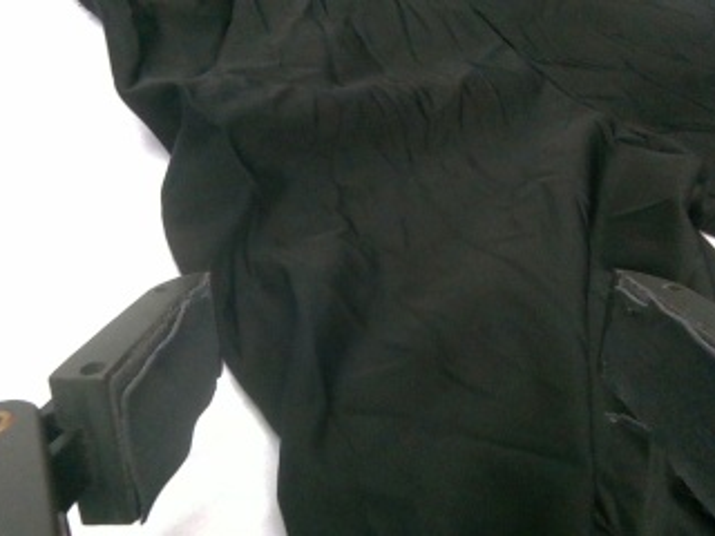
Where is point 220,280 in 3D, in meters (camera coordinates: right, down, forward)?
(-0.039, 0.004, 0.140)

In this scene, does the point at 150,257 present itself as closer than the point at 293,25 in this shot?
Yes

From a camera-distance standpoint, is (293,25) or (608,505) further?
(293,25)

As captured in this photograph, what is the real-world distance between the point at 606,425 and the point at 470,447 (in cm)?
3.6

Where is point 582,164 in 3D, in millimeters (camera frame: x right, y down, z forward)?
(85, -39, 181)

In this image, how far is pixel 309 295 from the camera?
0.456 ft

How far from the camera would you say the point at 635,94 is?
22.9 centimetres

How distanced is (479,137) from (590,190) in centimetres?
4.7

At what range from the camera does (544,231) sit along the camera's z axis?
0.539 ft

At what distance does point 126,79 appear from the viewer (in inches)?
6.20

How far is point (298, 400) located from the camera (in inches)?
4.84

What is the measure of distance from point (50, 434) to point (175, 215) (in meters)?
0.089

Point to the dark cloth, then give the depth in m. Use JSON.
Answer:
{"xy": [423, 224], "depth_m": 0.171}

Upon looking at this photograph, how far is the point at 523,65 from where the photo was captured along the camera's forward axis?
218mm

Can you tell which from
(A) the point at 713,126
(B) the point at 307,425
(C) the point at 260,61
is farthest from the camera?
(A) the point at 713,126

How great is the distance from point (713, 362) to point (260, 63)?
0.158 meters

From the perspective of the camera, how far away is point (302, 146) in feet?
0.521

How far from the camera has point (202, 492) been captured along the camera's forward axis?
0.383 ft
